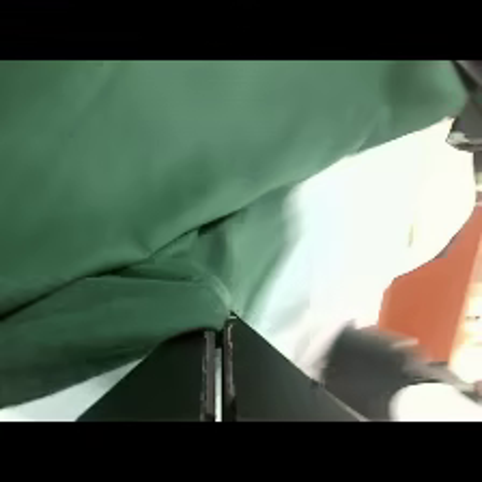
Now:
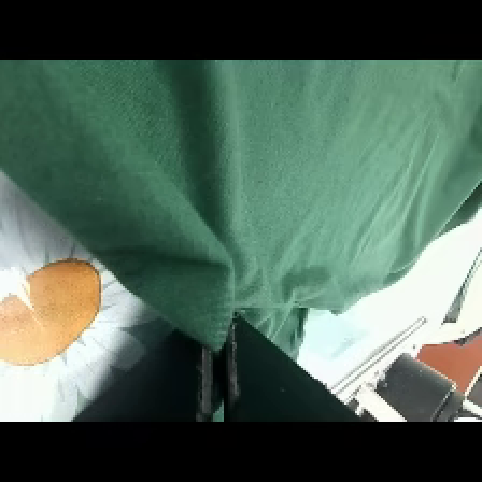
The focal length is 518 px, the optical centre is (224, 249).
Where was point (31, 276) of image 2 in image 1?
out of view
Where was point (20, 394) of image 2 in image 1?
out of view
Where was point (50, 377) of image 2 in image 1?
out of view
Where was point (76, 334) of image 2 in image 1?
out of view
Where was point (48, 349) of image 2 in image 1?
out of view
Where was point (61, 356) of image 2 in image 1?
out of view
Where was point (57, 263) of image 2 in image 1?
out of view
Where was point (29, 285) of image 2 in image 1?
out of view
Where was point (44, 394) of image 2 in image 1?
out of view
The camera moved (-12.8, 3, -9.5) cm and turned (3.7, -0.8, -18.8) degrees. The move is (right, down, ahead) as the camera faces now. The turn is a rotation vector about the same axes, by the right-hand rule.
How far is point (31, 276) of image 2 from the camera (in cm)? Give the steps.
Match in image 1: out of view, so can't triangulate
Estimated depth ≈ 14.7 cm
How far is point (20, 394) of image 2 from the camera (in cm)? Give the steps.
Match in image 1: out of view, so can't triangulate
Estimated depth ≈ 16.6 cm
